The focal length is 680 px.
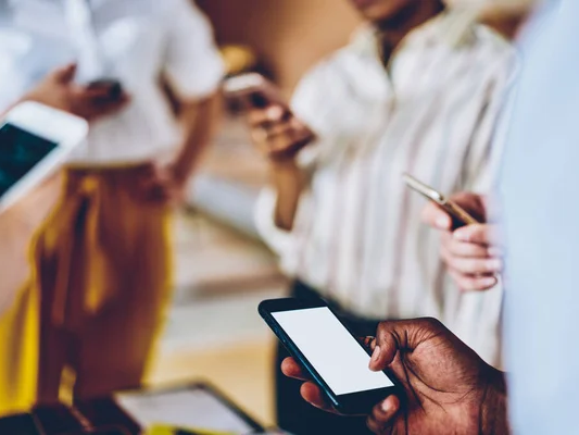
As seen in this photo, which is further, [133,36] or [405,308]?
[133,36]

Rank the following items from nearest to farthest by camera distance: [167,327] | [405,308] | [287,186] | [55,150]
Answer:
[55,150], [405,308], [287,186], [167,327]

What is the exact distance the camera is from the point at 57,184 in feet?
3.07

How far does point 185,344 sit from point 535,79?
6.56 ft

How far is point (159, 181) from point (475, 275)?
74 cm

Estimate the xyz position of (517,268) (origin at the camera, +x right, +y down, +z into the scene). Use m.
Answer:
(0.11, 0.02, 0.33)

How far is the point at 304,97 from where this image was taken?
1058 millimetres

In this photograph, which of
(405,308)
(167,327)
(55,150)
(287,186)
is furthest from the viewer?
(167,327)

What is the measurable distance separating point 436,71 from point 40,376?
78 cm

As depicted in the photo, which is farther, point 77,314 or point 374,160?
point 77,314

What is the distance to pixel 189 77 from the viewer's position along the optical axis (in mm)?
1269

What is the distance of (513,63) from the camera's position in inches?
28.6

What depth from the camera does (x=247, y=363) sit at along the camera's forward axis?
208 cm

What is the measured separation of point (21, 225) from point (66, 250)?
420 millimetres

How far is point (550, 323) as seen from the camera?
0.32 m

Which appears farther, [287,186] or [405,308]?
[287,186]

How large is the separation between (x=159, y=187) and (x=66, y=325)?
28 cm

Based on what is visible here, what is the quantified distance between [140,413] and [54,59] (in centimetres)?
53

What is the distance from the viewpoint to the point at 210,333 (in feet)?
7.58

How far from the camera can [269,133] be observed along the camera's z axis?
997 mm

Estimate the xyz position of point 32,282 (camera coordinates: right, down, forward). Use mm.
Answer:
(-403, 101, 1072)

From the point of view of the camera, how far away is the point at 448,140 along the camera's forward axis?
81cm

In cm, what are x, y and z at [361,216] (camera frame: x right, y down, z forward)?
(10, 0, 94)
